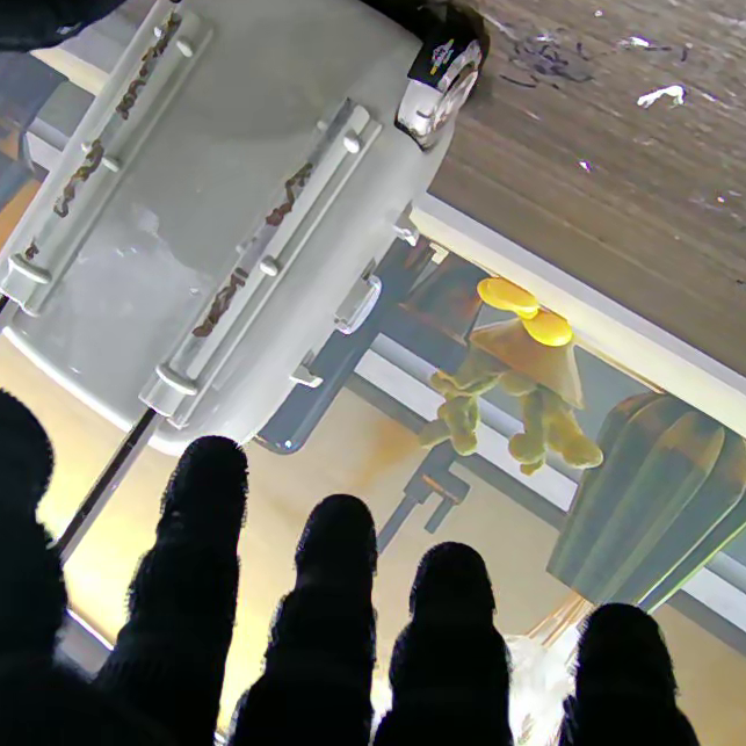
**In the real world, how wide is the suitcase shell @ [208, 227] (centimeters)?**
20.3 centimeters

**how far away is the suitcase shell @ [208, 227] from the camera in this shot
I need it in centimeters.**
35.9 centimeters

